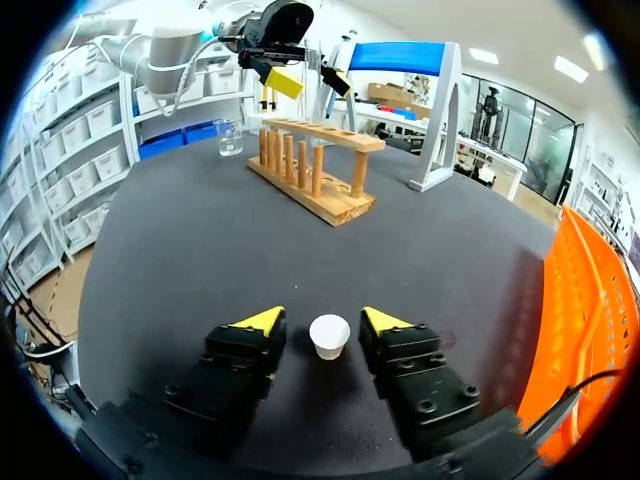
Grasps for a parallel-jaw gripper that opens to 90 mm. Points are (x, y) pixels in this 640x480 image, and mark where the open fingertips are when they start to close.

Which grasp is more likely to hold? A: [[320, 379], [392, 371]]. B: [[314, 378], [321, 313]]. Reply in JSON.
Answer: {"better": "B", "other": "slips"}

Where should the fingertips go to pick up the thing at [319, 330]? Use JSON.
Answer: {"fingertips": [[294, 344], [362, 344]]}

